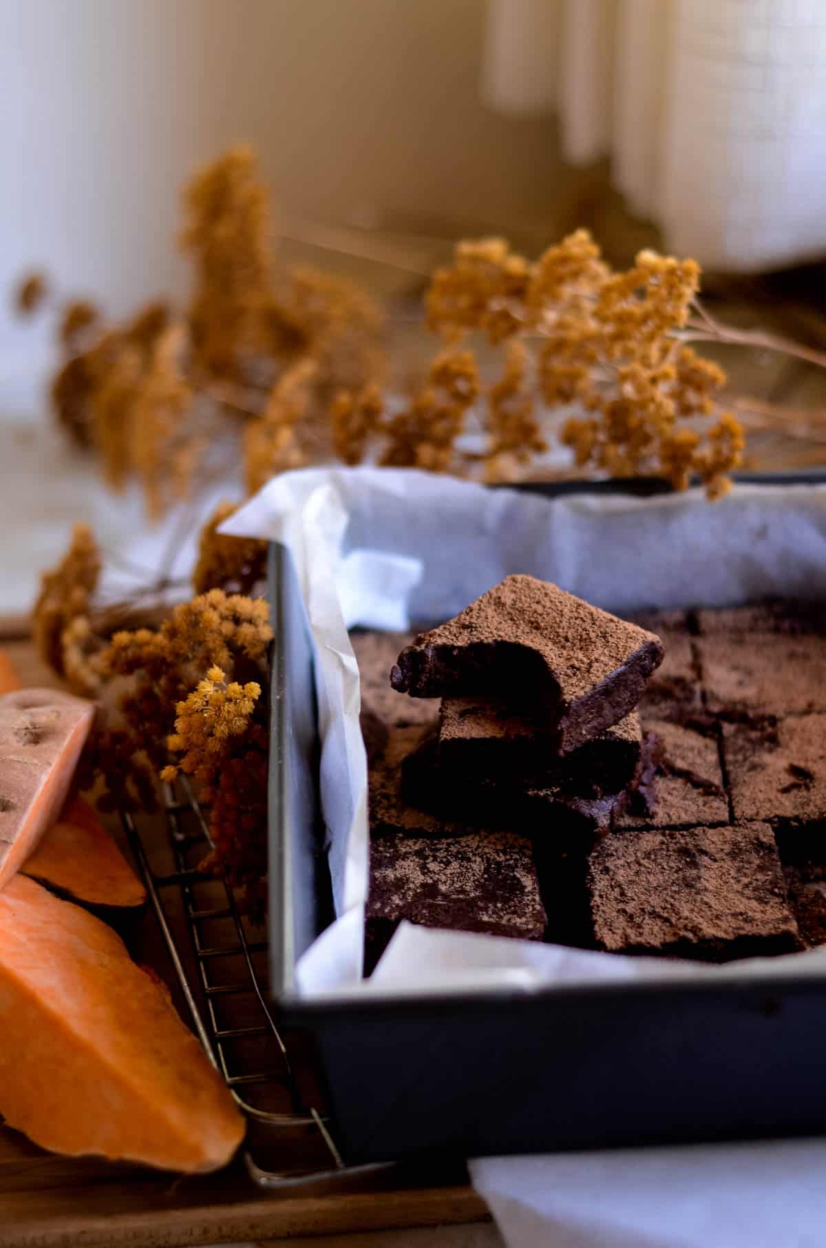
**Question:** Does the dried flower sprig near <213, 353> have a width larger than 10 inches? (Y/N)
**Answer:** N

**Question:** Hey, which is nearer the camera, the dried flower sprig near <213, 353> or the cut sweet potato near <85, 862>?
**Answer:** cut sweet potato

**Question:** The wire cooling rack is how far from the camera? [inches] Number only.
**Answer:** 16.7

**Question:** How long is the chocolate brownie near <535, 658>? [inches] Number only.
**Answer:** 2.2

